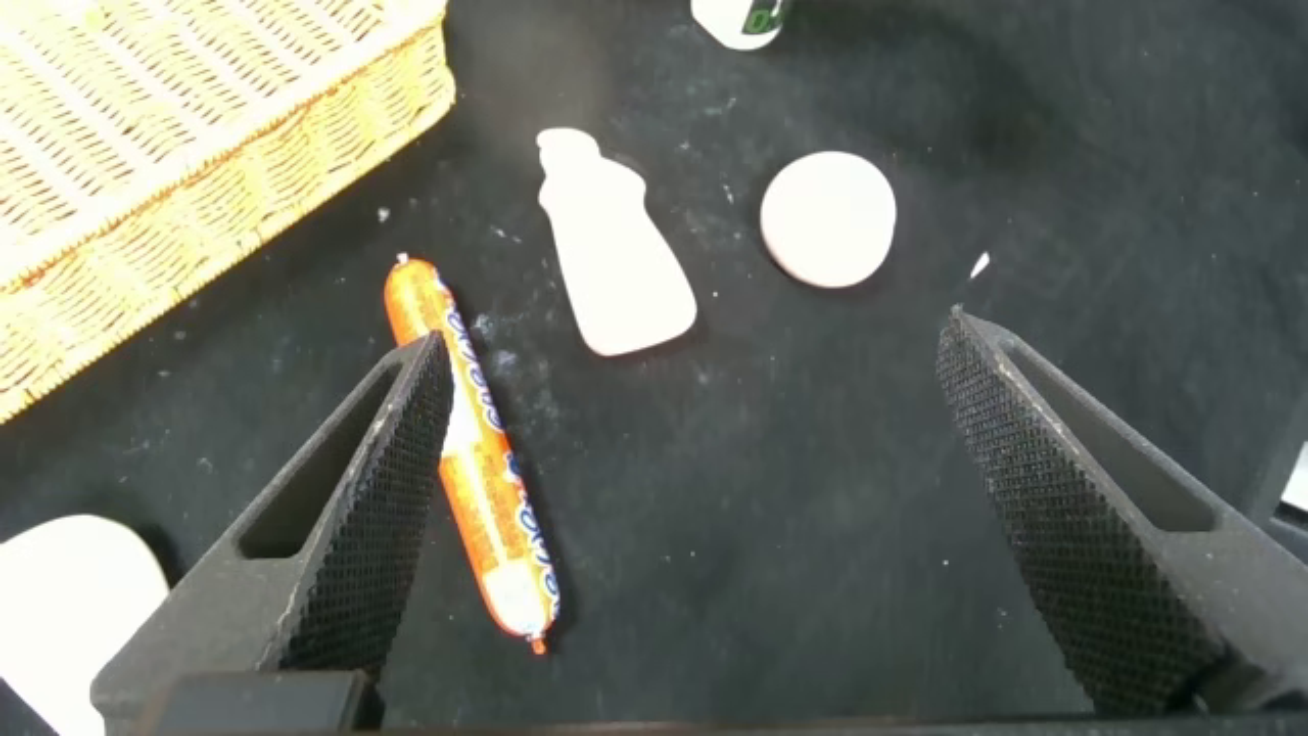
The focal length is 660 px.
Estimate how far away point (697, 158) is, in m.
0.362
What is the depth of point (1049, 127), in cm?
41.7
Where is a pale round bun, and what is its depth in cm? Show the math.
Position in the image: (828, 201)
Edge pixels: (814, 285), (840, 153)
Size in pixels = √((840 - 814)² + (285 - 153)²) = 135 px
Real size ≈ 6.8 cm
Depth = focal length × real size / size in pixels = 660 × 6.8 / 135 = 33.2 cm
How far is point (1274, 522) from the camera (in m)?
0.347
